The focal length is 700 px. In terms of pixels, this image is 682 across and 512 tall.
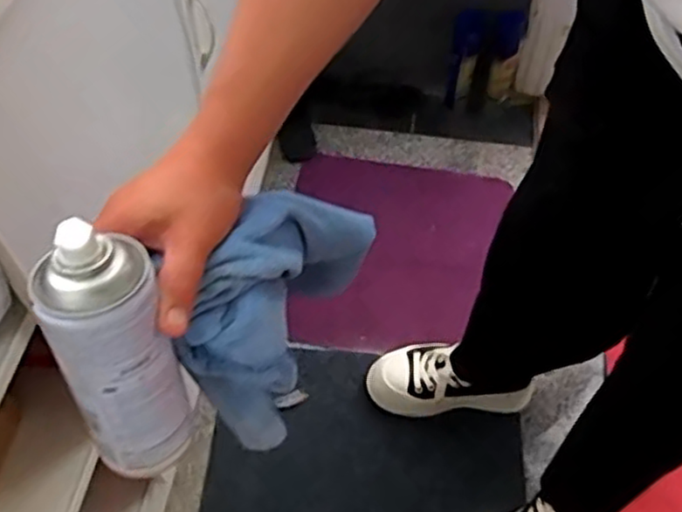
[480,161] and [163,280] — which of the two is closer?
[163,280]

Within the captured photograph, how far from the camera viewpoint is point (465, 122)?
1426 mm

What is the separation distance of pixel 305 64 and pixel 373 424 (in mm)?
780

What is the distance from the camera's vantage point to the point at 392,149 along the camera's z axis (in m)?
1.358

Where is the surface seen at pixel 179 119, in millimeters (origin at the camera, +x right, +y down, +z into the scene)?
(-198, -168, 850)

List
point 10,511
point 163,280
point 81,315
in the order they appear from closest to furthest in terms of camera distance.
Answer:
point 81,315 < point 163,280 < point 10,511

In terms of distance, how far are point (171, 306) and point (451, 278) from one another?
90.0 cm

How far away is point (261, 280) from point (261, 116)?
99mm

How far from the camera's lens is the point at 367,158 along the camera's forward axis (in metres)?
1.350

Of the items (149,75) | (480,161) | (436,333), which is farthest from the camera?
(480,161)

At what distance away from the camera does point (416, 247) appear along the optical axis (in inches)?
50.42

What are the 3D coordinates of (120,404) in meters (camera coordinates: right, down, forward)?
(-0.127, 0.086, 0.401)

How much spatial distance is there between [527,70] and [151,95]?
31.97 inches

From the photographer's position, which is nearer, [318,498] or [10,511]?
[10,511]

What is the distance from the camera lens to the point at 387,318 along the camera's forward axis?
1.231m

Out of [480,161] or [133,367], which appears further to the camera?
[480,161]

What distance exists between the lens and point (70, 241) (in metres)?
0.354

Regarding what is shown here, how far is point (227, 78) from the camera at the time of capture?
0.399 metres

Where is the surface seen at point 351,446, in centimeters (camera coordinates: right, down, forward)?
(1.6, 29.3, 106.7)

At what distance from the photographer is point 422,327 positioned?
3.976ft

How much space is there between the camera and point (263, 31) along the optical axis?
38.8cm

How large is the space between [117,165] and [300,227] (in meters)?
0.435

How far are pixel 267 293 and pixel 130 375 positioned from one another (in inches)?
3.72
